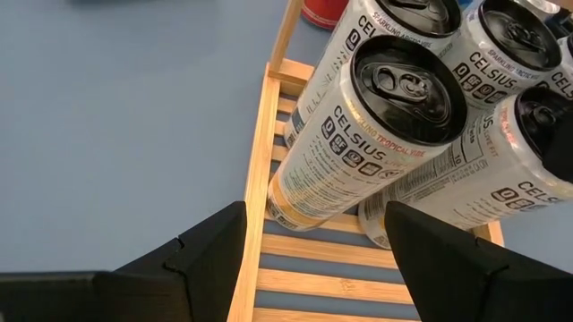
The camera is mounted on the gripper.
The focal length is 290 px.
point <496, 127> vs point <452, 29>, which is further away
point <452, 29>
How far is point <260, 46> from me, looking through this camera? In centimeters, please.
30.6 cm
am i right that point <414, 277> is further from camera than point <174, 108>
no
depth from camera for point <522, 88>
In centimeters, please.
15.8 cm
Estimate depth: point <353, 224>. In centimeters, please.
24.5 cm
